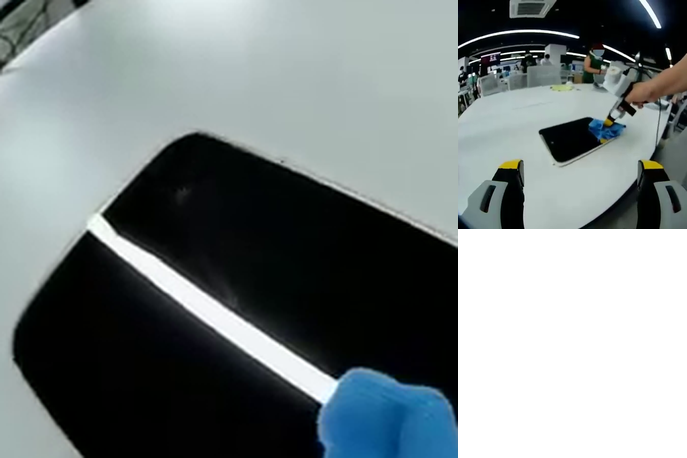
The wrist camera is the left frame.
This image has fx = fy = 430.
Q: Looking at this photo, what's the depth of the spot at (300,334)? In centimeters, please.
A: The distance from the camera to the spot at (300,334) is 15.3cm.
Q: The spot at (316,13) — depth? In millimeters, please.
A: The spot at (316,13) is at a depth of 326mm.
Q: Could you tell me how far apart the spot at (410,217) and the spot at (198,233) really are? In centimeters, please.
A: As the crow flies, the spot at (410,217) to the spot at (198,233) is 9.6cm.
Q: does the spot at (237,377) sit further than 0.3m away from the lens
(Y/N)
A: N
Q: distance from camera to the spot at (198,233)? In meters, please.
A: Measured from the camera, the spot at (198,233) is 0.201m away.
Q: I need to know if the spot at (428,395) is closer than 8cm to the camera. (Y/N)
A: N
